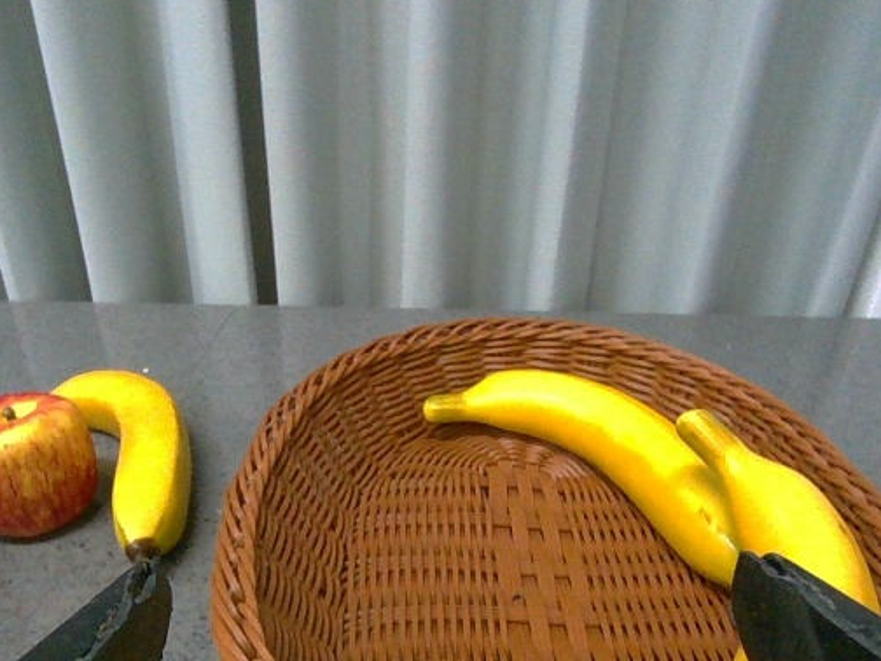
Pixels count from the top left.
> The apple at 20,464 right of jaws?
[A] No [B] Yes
[A] No
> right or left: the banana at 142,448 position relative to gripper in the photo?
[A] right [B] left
[B] left
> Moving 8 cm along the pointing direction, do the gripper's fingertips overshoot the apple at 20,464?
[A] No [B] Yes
[A] No
